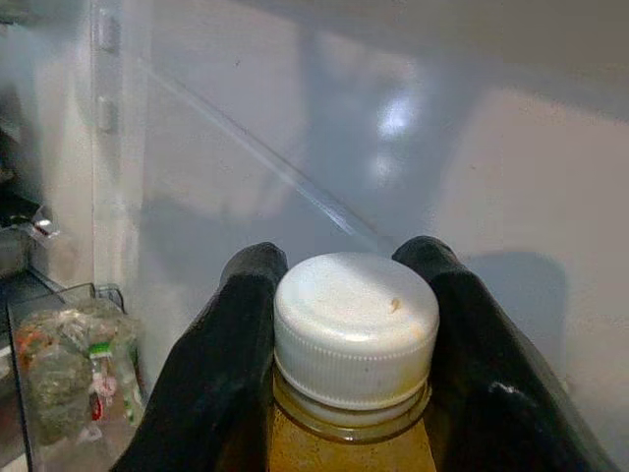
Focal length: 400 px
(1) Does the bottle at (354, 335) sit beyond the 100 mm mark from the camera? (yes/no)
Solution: No
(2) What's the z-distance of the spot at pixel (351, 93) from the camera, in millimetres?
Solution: Roughly 199 mm
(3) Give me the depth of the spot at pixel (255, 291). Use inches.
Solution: Roughly 3 in
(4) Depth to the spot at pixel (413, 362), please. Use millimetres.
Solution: Roughly 62 mm
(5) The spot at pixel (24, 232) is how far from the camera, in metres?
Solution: Roughly 0.56 m
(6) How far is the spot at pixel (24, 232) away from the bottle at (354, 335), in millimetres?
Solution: Roughly 653 mm
